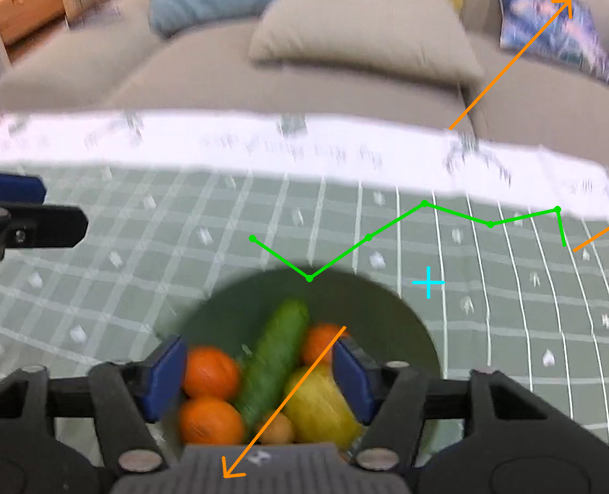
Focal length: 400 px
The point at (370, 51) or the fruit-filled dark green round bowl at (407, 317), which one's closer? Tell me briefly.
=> The fruit-filled dark green round bowl at (407, 317), I think.
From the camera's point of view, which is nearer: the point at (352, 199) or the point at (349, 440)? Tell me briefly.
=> Should be the point at (349, 440).
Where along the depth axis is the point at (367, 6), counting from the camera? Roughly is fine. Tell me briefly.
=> It's roughly 73 centimetres from the lens.
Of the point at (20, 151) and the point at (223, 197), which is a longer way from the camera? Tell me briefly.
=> I'd go with the point at (20, 151).
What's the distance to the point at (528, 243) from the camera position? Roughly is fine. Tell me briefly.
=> It's about 45 centimetres away.
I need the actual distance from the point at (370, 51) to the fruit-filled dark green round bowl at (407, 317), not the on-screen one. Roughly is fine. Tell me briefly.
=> approx 55 centimetres
